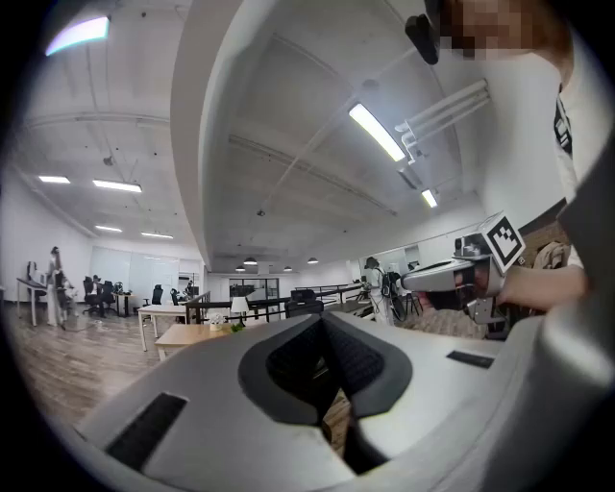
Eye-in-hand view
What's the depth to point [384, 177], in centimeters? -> 278.1 centimeters
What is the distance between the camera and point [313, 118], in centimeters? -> 162.7 centimeters
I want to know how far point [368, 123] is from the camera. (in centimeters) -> 127.6 centimeters
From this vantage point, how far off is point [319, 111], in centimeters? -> 153.4 centimeters
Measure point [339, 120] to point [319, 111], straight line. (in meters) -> 0.305 meters
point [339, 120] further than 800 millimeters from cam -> Yes
